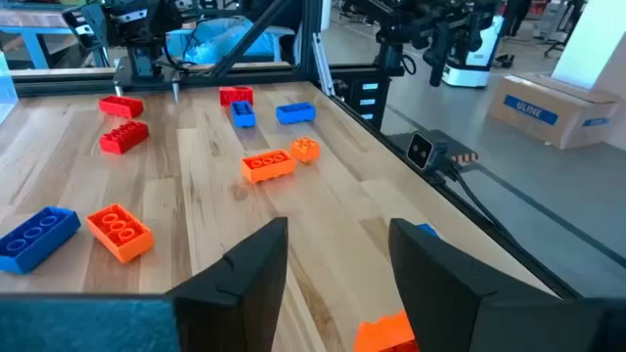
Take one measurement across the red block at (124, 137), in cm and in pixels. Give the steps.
Actual size ≈ 7.1 cm
Edge pixels: (102, 149), (147, 126)
Size in the image = √((147 - 102)² + (149 - 126)²) = 51 px
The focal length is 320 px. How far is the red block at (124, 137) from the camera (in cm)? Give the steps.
Depth = focal length × actual size / size in the image = 320 × 7.1 / 51 = 44.5 cm
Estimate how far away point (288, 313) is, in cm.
26.4
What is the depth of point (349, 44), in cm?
359.3
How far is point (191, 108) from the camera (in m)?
0.60
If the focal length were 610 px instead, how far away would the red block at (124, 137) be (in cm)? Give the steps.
Depth = focal length × actual size / size in the image = 610 × 7.1 / 51 = 84.9 cm
